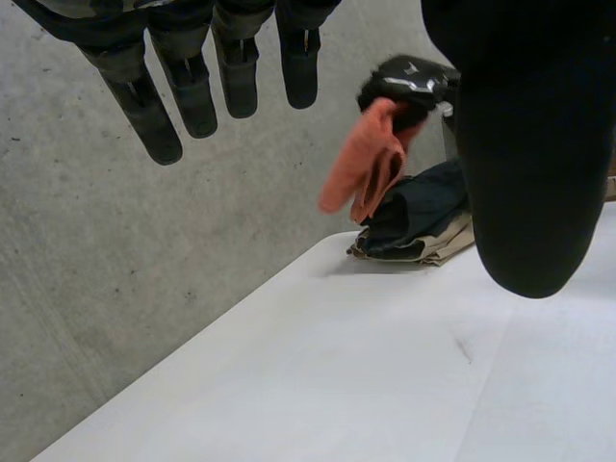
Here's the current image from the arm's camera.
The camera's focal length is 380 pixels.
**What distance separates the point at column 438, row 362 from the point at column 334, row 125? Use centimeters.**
83.7cm

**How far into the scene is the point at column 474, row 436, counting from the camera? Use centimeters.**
31.8cm

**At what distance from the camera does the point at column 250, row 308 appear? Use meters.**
0.762m

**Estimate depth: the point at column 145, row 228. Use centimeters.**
68.4cm

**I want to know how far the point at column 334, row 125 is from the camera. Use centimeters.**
111.2cm

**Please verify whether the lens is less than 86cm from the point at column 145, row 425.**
yep

